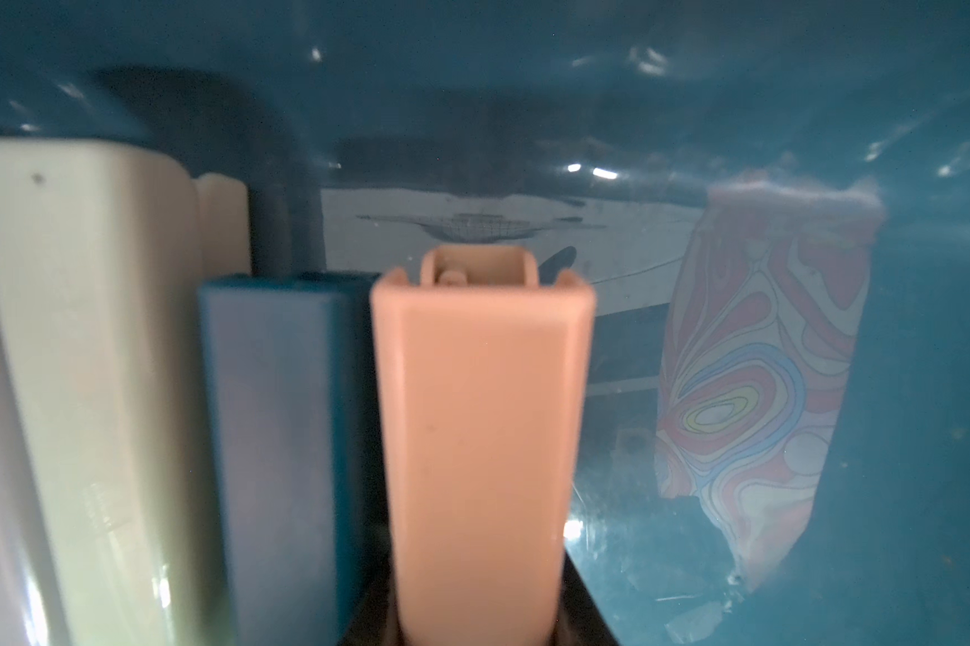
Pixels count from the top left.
The slim beige bar-shaped case at pixel (85, 212) sideways from the fingers: how far?
0.060 m left.
Up or down in the image to point at the slim beige bar-shaped case at pixel (85, 212)?
Up.
The slim beige bar-shaped case at pixel (85, 212) — depth?
0.058 m.
